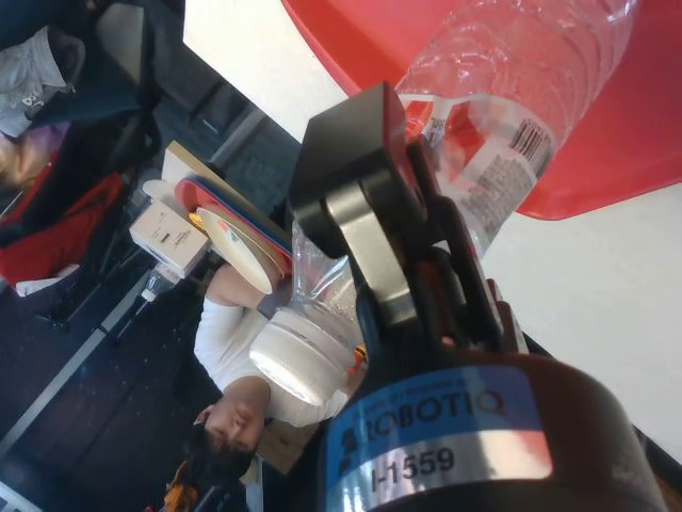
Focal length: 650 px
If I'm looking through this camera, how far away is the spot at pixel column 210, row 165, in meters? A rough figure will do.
1.29

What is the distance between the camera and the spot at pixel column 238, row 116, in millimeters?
1645

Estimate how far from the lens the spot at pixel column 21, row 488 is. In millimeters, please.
4040

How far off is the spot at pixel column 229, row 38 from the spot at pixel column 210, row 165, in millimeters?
739

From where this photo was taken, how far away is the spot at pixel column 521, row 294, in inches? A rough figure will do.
25

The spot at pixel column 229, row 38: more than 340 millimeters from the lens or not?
Yes.

